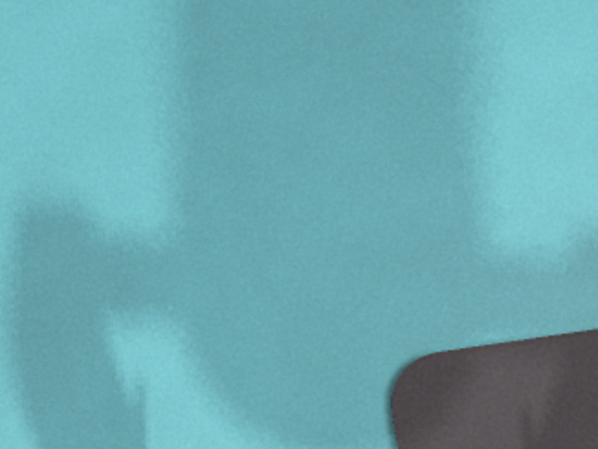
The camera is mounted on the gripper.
Q: How far off is point (109,334) from whoever took this picture? (Unit: centimeters) No need to be exact. Tell me briefly.
A: About 19 centimeters from the camera.
Q: Find the depth of point (116,341). (Unit: centimeters) No need to be exact. Tell me briefly.
A: About 19 centimeters.
Q: How far is point (261,435) away from point (426,98)? (Unit: centimeters) No need to be exact. Tell me briefly.
A: 9 centimeters
Q: How far does point (116,341) sit from point (298,182)? (Unit: centimeters) No need to be exact. Tell me briefly.
A: Best guess: 6 centimeters.
Q: what's the real distance point (131,50) to point (109,334)
(Unit: centimeters) No need to be exact. Tell me briefly.
A: About 7 centimeters.
